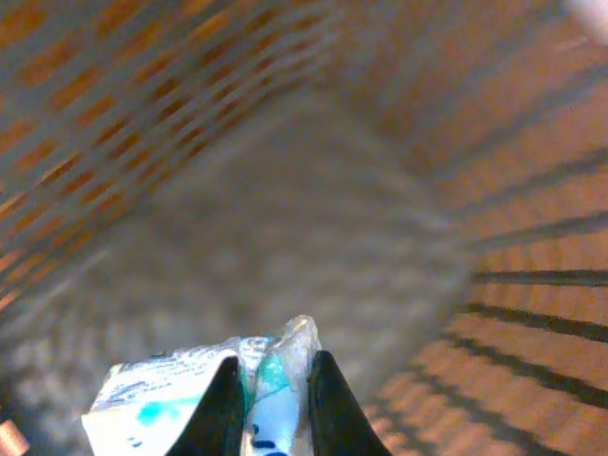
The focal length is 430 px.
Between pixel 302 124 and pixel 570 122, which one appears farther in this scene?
pixel 302 124

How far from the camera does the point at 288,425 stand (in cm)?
7.7

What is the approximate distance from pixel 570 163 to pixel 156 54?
0.702 ft

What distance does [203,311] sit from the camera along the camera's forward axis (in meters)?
0.327

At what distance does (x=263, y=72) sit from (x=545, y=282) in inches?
9.14

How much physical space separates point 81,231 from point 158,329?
0.094 m

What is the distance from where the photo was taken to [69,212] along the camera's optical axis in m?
0.258

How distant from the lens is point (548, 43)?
19.1 centimetres

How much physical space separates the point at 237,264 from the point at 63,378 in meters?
0.157

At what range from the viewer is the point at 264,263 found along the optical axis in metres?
0.336

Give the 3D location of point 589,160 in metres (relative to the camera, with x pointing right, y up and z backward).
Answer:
(0.138, 0.033, -0.212)

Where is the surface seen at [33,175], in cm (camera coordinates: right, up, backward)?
(-13.7, 2.6, -20.7)

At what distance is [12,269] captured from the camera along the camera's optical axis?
260 millimetres

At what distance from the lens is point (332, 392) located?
0.072 m

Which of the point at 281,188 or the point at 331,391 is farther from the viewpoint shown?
the point at 281,188

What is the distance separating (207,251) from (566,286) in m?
0.245

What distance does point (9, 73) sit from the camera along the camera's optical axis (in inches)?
5.91

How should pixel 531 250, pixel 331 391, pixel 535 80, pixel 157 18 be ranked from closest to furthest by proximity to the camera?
1. pixel 331 391
2. pixel 157 18
3. pixel 535 80
4. pixel 531 250

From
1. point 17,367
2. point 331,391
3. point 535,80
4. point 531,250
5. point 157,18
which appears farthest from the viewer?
point 17,367

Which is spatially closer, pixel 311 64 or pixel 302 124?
pixel 311 64

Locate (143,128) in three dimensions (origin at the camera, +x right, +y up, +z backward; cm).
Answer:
(-9.4, 5.8, -24.3)

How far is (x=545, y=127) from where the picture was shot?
0.723 feet

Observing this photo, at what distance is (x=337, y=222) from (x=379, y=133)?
8.0 centimetres
